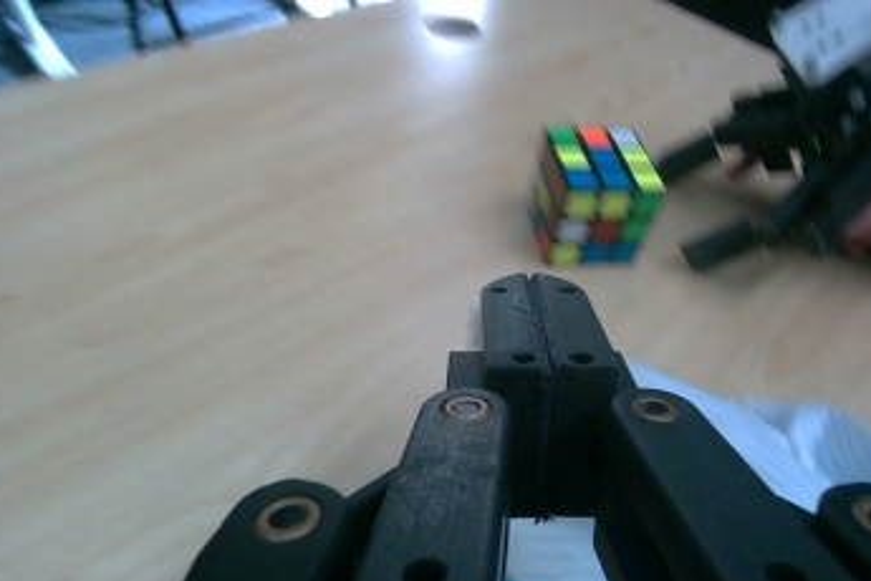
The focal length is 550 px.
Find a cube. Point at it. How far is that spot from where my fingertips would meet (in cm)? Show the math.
Where the fingertips would meet: at (524, 340), depth: about 11.4 cm
Cube: at (597, 188), depth: about 28.2 cm
Ahead = object depth - fingertip depth = 28.2 - 11.4 = 16.8 cm
Right of the fingertips: about 5.2 cm
Down from the fingertips: about -6.7 cm
Total distance = sqrt(ahead^2 + right^2 + down^2) = sqrt(16.8^2 + 5.2^2 + (-6.7)^2) = 18.8 cm
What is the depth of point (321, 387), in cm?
25.5
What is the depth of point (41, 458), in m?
0.221
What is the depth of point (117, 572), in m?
0.198
